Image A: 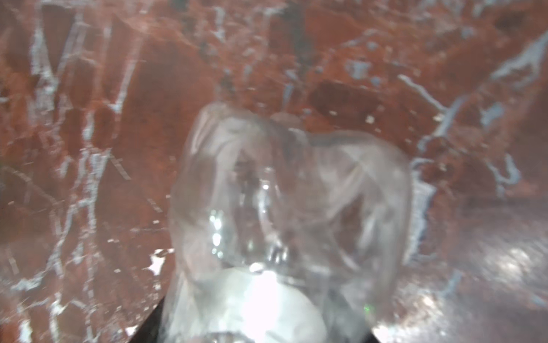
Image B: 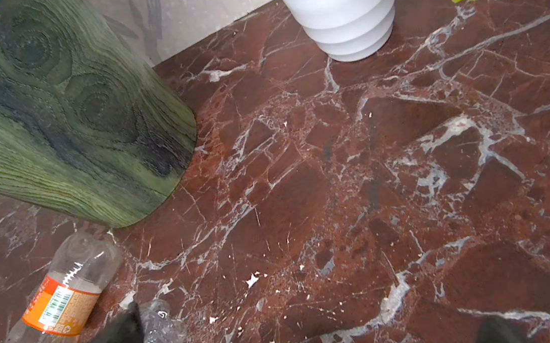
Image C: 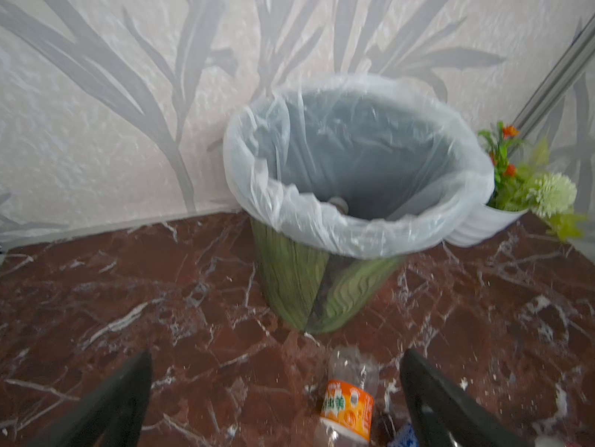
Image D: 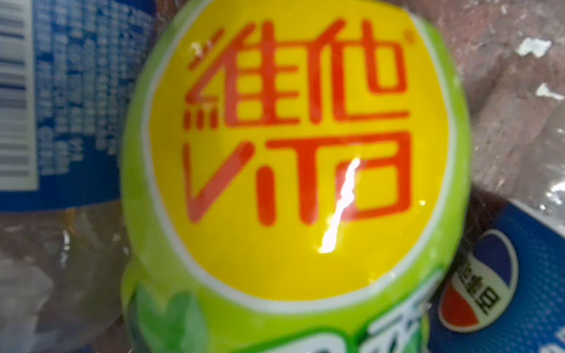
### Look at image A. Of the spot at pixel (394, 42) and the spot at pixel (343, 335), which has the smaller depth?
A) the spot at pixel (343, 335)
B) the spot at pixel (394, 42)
A

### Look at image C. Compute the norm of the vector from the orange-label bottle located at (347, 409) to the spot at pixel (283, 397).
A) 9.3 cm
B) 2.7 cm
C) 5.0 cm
A

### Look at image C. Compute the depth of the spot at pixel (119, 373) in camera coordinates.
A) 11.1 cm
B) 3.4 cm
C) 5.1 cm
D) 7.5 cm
D

